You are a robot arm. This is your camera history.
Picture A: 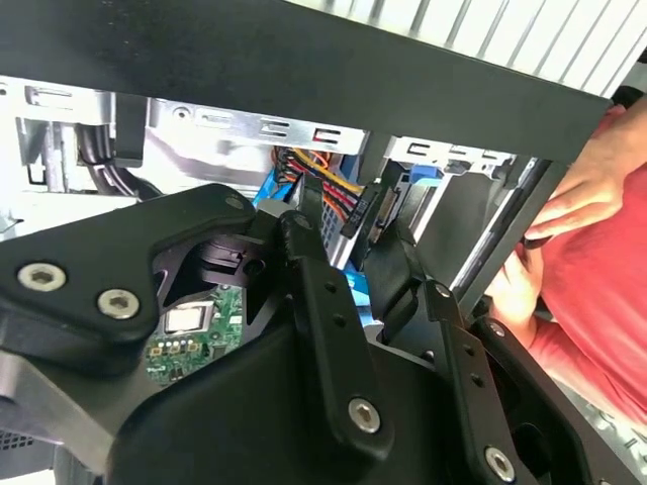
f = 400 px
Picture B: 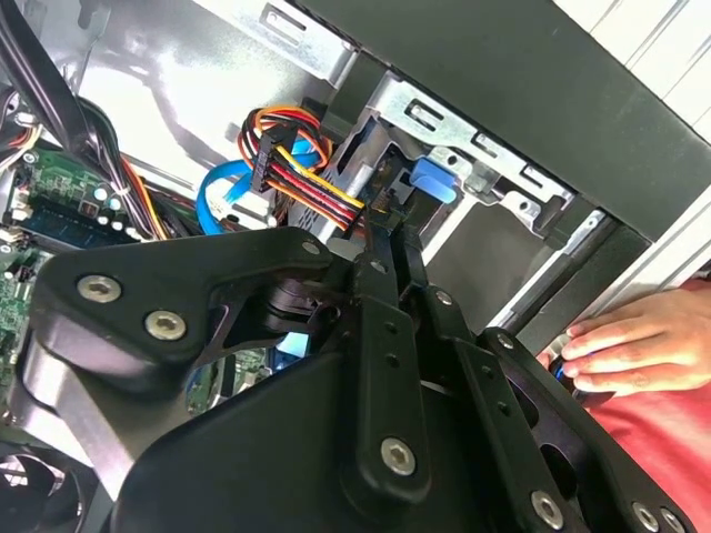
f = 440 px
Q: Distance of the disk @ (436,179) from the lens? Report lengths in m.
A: It's 0.153 m away.
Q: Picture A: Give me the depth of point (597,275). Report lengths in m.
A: Its depth is about 0.666 m.
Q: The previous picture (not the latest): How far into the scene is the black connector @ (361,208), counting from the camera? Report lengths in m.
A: I'd say 0.164 m.
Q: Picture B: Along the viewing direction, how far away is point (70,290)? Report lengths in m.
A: 0.070 m, roughly.
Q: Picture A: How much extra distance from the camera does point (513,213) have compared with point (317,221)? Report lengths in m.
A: About 0.103 m further away.
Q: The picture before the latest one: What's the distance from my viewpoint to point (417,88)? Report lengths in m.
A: Maybe 0.157 m.
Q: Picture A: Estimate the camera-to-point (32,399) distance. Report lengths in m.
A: I'd estimate 0.064 m.
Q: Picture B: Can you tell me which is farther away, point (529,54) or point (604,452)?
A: Point (529,54), I'd say.
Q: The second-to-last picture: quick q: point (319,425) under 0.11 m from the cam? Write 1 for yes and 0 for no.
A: 1
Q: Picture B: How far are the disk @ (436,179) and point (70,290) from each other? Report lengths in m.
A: roughly 0.117 m
